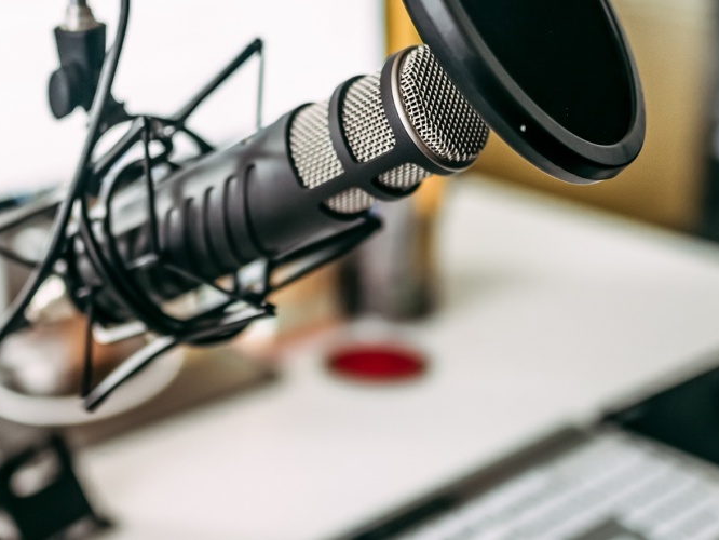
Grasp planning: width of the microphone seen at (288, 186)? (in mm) about 50 millimetres
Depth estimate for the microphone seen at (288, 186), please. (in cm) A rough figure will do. about 94 centimetres
